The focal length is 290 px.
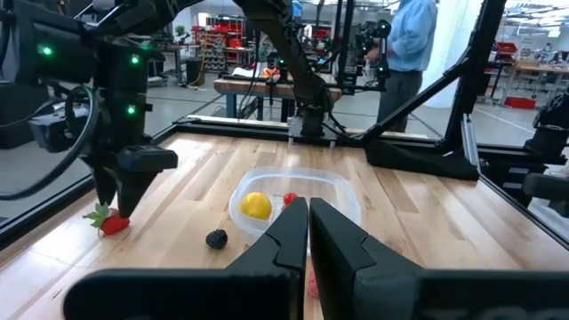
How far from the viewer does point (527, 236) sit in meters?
0.433

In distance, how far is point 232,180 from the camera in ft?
1.737

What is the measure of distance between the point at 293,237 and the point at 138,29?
0.320 metres

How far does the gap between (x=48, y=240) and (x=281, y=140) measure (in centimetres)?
52.6

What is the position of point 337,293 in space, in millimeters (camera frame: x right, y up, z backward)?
(13, -32, -71)

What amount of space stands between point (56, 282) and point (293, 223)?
13.25 inches

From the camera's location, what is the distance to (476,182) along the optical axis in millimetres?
605

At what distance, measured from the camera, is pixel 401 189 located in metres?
0.552

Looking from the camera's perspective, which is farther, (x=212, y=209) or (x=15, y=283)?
(x=212, y=209)

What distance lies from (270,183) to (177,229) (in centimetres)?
18.6

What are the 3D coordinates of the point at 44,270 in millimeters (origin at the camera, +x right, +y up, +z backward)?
(-258, -116, -304)

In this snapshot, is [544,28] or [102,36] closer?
[102,36]

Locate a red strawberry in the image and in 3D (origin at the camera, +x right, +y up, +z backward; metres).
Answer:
(109,220), at (-0.229, -0.076, -0.369)

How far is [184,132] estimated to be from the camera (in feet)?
2.508

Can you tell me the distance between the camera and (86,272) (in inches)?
12.11

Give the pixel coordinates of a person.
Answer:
(411,44)

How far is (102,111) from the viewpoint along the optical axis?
0.301 metres

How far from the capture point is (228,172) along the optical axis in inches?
22.07

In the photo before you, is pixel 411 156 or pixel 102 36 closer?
pixel 102 36
